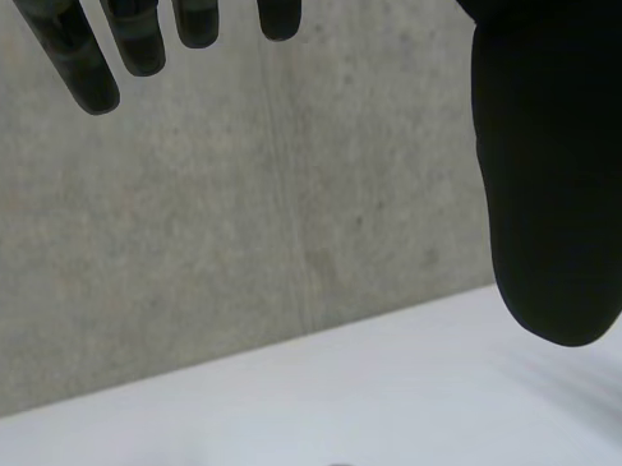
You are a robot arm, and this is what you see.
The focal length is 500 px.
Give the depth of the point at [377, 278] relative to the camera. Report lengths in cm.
Maybe 77.2 cm.
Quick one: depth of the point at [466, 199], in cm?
I'd estimate 79.9 cm.
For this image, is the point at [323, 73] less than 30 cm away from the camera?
No
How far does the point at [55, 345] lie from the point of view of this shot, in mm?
637 mm, roughly.
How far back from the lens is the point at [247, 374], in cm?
65.3 cm or so.
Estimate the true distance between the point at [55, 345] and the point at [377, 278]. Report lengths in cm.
The distance is about 45.8 cm.
